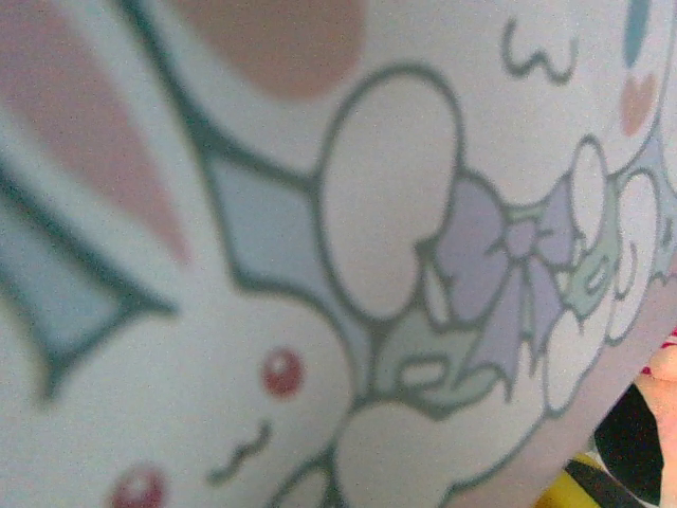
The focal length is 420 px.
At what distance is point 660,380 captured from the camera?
0.324 meters

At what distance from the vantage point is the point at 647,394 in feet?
1.063

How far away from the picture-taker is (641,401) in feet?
1.073
